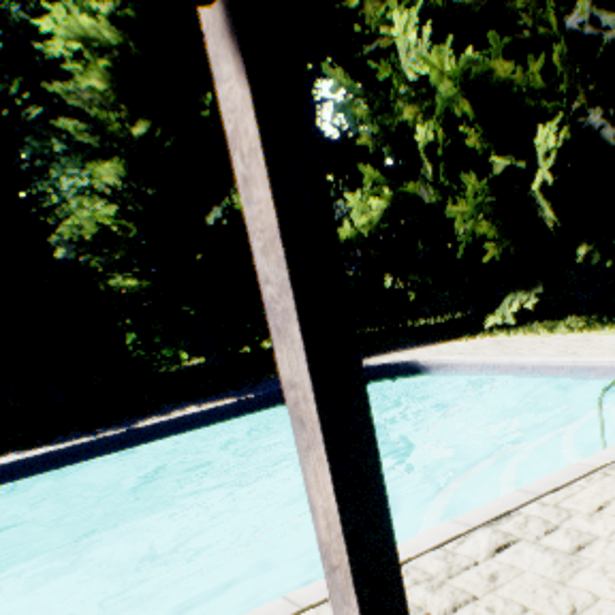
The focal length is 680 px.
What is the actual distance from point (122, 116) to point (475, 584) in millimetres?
20937

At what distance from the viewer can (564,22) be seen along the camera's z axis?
17.0m

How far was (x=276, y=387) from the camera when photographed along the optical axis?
15968 mm

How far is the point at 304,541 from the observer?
11.9 meters

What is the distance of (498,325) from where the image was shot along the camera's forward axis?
1954 centimetres

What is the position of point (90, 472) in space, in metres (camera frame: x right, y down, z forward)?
(-4.18, 3.33, 13.73)

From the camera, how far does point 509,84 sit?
1725cm

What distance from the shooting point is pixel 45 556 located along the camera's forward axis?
520 inches

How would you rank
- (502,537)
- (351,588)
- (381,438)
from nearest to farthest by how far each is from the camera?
(351,588)
(502,537)
(381,438)

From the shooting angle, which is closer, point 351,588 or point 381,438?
point 351,588

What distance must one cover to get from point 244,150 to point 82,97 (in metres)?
23.0

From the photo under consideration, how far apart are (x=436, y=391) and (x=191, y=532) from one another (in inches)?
251

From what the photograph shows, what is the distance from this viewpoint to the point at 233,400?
15.3m

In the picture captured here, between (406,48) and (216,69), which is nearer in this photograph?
(216,69)

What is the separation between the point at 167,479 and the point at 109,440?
1.40m

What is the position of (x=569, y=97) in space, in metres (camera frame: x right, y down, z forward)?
(7.04, -5.42, 18.92)

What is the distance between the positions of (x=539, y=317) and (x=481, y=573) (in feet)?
53.4

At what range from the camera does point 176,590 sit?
36.8ft

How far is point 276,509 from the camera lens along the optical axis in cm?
1399

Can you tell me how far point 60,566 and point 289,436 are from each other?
5403 millimetres

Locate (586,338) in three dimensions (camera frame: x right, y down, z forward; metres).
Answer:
(6.20, 0.69, 14.67)

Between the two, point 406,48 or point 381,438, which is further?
point 406,48

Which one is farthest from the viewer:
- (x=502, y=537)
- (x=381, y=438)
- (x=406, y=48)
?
(x=406, y=48)
